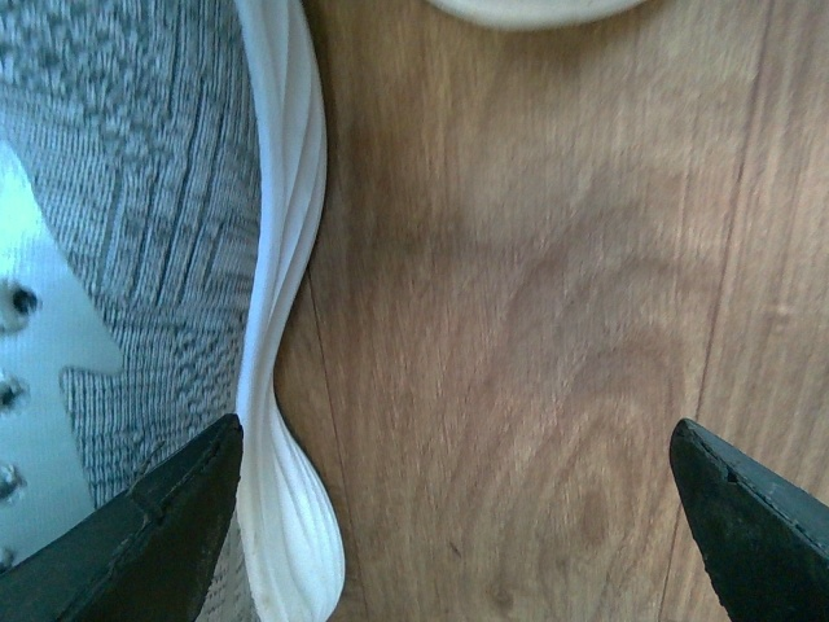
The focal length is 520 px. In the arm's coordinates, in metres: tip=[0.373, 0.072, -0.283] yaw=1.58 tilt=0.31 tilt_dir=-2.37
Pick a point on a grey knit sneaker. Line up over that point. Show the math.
Grey knit sneaker: at (162, 132)
Going straight down, the gripper lands at: (478, 350)
Offset right in the picture ≈ -0.050 m
Offset up in the picture ≈ 0.054 m
Picture right, in the arm's axes = (cos(yaw), sin(yaw)) = (cos(1.58), sin(1.58)) = (-0.009, 1.000)
Picture up, in the arm's axes = (-sin(yaw), cos(yaw)) = (-1.000, -0.009)
Move = offset right × picture right + offset up × picture up = -0.050 × (-0.009, 1.000) + 0.054 × (-1.000, -0.009) = (-0.054, -0.050) m
New position = tip + move = (0.373, 0.072) + (-0.054, -0.050) = (0.319, 0.022) m
Length of the move = √((-0.054)² + (-0.050)²) = 0.074 m
Lined up before the move (within 0.02 m)? 0.074 ≥ 0.02, so no
